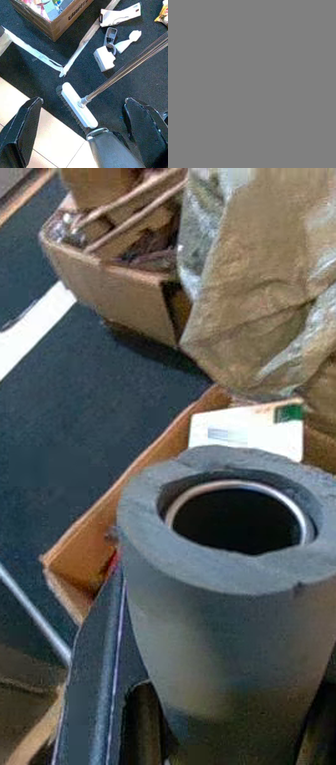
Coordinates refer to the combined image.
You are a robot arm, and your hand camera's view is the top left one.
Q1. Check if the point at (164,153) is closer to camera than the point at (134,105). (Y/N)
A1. Y

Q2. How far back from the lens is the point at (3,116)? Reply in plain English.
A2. Looking through the camera, the point at (3,116) is about 0.627 metres away.

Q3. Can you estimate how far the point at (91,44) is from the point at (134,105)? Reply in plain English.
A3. The vector from the point at (134,105) to the point at (91,44) has a length of 0.630 metres.

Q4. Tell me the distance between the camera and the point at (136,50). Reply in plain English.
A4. By my estimate, the point at (136,50) is 0.723 metres from the camera.

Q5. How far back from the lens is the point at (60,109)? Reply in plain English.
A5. The point at (60,109) sits 0.651 metres from the camera.

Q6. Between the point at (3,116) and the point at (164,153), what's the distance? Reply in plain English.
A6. Going straight from the point at (3,116) to the point at (164,153) covers 0.700 metres.

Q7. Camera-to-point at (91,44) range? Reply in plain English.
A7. From the viewpoint of this photo, the point at (91,44) is 0.695 metres away.

